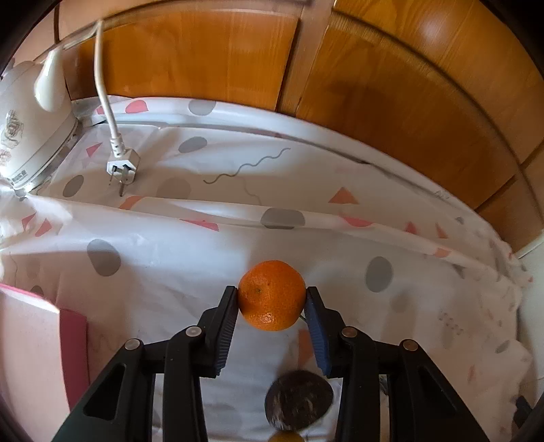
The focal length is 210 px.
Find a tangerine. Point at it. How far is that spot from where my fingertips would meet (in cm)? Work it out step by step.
Where the fingertips would meet: pixel (269, 291), depth ≈ 13.1 cm
Tangerine: pixel (272, 289), depth ≈ 10.6 cm
Forward = object depth − fingertip depth = 10.6 − 13.1 = -2.5 cm
Right of the fingertips ≈ 0.2 cm
Down from the fingertips ≈ -0.8 cm
Straight-line distance = √(forward² + right² + down²) = √((-2.5)² + 0.2² + (-0.8)²) = 2.6 cm
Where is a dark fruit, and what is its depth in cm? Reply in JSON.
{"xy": [299, 398], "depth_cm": 9.3}
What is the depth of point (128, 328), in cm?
10.5
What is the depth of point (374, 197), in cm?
19.2
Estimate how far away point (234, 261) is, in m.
0.135
